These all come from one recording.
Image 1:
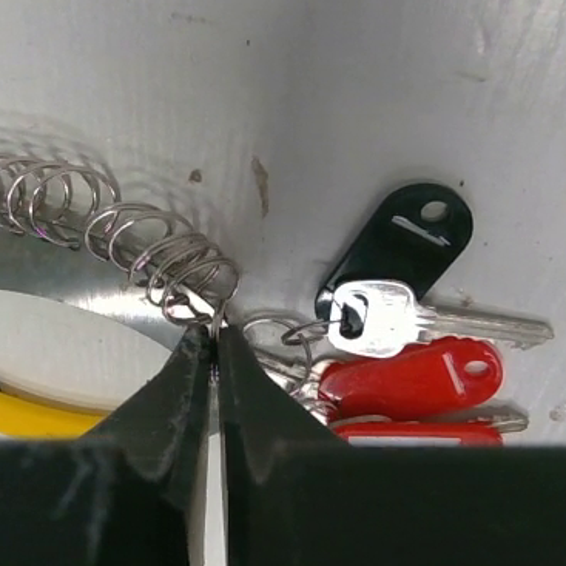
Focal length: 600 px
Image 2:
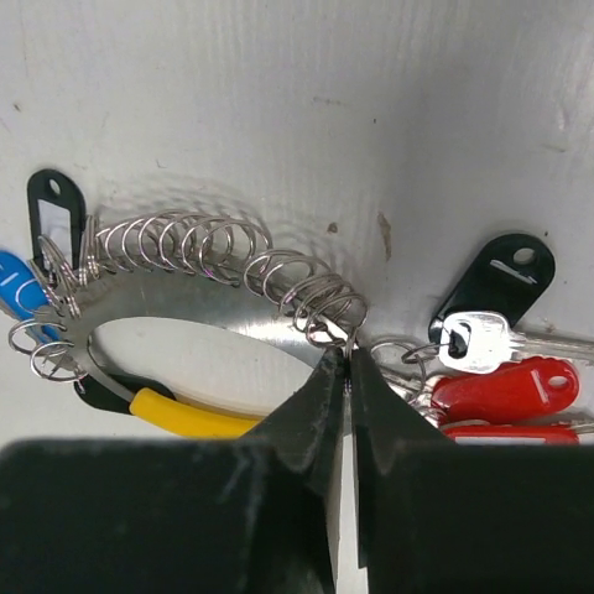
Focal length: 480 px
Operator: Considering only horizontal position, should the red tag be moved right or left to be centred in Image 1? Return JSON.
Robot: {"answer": "left"}
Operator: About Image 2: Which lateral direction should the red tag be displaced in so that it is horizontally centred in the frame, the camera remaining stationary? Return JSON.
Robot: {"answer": "left"}
